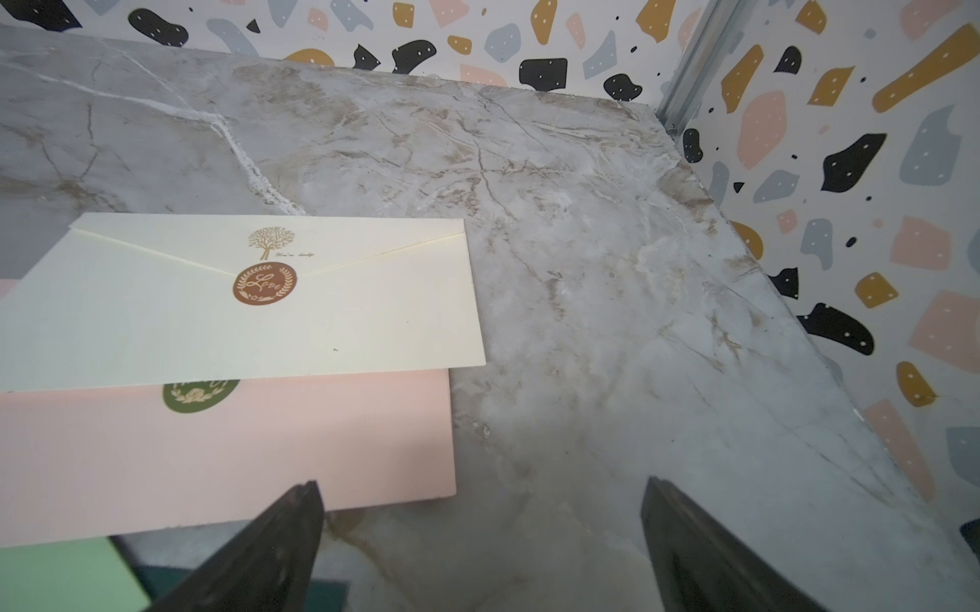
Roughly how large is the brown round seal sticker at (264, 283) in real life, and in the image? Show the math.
True size ≈ 3.1 cm
Edge pixels: (234, 283), (295, 283)
Apparent size = 295 - 234 = 61 px
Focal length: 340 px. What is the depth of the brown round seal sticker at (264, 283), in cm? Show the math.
Distance = focal length * true size / apparent size = 340 * 3.1 / 61 = 17.3 cm
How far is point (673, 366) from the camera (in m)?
0.19
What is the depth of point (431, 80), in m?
0.36
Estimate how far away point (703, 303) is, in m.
0.23
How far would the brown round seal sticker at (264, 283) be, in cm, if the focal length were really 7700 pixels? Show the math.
Distance = focal length * true size / apparent size = 7700 * 3.1 / 61 = 391.3 cm
